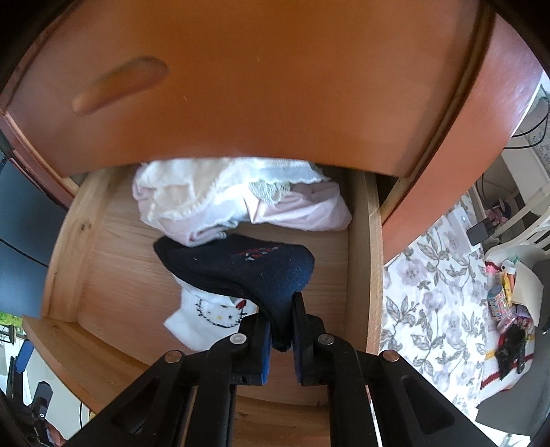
The point at 223,164 is it farther from camera than the point at 161,327?
No.

Kindly provide the distance between the point at 223,164 and the point at 330,218. Roughly is fine.
About 10 centimeters.

distance camera the point at 377,209
Roughly is fine.
About 15 centimeters.

Which is nearer to the camera, would you say: the point at 210,99 or the point at 330,218?
The point at 210,99.

the point at 177,182 vs the point at 377,350, which is further away
The point at 177,182.

What is the true 3D distance from the point at 377,350 to the point at 210,99? Roughly is fine.
About 18 centimeters.

Checking: how far is the point at 177,182 from the point at 377,209? Roughly is fine.
About 15 centimeters.

